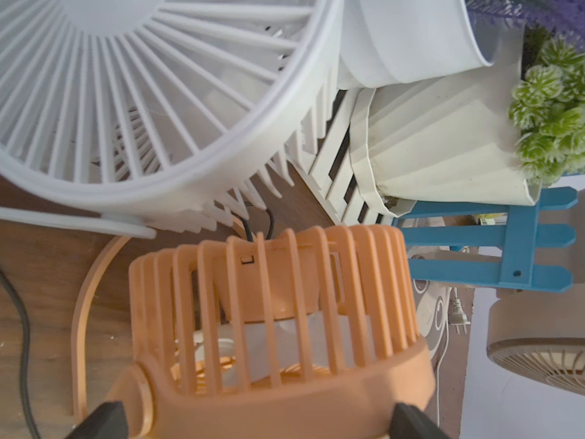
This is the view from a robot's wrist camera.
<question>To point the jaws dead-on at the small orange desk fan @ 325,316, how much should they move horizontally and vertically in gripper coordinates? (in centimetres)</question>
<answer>You'd move 2.1cm right and 2.2cm up.</answer>
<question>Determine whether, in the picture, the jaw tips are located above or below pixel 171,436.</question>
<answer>The jaw tips appear above pixel 171,436 in the picture.</answer>
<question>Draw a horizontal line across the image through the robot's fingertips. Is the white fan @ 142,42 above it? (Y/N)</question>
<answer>Y.</answer>
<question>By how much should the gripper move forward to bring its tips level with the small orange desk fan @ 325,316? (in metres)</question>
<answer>About 0.011m, forward only.</answer>
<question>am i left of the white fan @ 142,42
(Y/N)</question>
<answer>N</answer>
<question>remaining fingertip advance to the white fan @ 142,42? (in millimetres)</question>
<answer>49mm along the approach axis.</answer>
